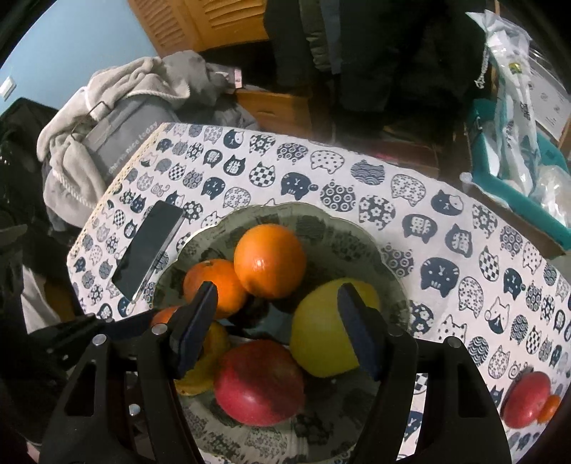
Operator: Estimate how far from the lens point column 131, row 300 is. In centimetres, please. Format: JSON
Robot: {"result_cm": 25.2}
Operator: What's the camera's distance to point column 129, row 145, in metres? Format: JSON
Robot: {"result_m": 0.396}
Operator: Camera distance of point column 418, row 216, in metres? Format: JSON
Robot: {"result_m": 0.198}
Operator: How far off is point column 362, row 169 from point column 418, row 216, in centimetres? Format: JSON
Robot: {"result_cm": 8.4}
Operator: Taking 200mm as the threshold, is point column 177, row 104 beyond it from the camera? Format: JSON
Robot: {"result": true}
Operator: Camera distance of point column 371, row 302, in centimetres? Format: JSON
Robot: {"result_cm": 13.5}
